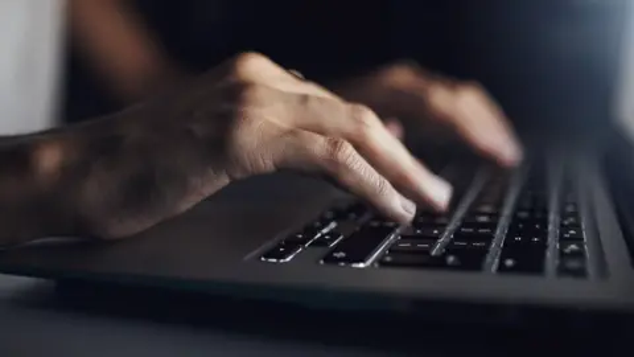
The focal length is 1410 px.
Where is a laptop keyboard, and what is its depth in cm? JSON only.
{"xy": [458, 233], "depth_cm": 44.9}
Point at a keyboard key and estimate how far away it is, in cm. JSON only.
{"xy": [358, 246], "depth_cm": 43.2}
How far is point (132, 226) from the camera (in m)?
0.445
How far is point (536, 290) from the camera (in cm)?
37.7
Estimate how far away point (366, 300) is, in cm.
37.7
